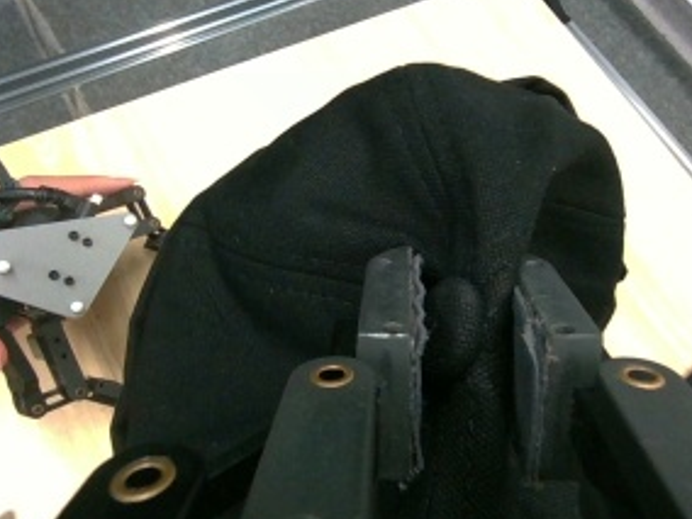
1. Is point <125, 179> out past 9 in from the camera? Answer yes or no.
yes
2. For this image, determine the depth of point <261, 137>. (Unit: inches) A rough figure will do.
18 in
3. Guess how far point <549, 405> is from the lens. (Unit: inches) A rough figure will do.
3 in
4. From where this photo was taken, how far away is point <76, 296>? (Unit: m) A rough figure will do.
0.28 m
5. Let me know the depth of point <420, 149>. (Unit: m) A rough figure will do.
0.13 m
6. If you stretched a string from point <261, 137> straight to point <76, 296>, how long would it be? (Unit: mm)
219 mm
